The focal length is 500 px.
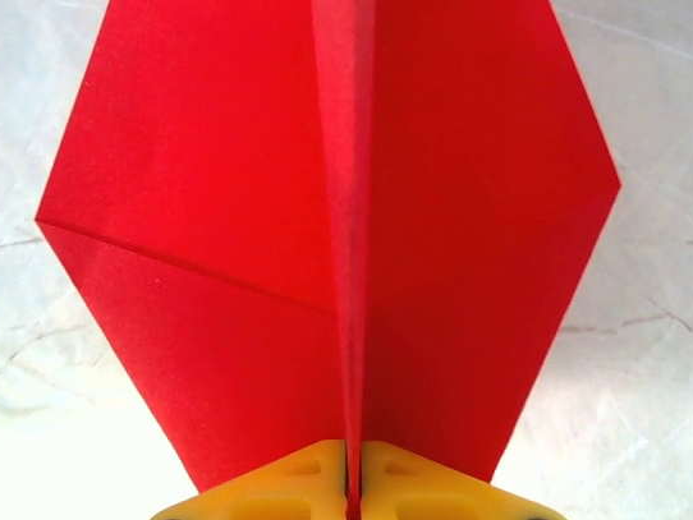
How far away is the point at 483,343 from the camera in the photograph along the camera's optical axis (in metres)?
0.113

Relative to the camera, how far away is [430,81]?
0.349 ft

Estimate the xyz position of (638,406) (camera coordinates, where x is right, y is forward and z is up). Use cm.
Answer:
(7.2, 12.1, -3.6)

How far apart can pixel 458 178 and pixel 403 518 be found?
0.069m

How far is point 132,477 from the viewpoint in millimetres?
150

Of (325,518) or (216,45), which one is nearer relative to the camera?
(325,518)

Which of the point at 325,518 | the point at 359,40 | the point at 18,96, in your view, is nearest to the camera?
the point at 325,518

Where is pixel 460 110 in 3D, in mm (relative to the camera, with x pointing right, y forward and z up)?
(24, 108, 32)

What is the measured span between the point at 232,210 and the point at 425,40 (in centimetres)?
5.5

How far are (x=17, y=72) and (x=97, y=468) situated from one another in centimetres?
11.8

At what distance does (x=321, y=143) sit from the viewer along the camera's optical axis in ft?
0.363

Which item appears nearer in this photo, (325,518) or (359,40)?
(325,518)

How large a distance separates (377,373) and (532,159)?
0.058 m

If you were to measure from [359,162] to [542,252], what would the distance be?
0.152 feet

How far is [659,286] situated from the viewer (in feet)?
0.383

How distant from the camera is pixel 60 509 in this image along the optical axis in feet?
0.515

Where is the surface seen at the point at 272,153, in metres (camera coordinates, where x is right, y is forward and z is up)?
(-0.016, 0.111, 0.023)

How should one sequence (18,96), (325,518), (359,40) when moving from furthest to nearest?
(18,96) > (359,40) > (325,518)

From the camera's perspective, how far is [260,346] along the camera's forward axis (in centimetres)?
11.3

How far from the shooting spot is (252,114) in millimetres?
112

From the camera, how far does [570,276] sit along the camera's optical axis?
0.384 feet

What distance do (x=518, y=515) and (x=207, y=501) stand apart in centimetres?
4.0
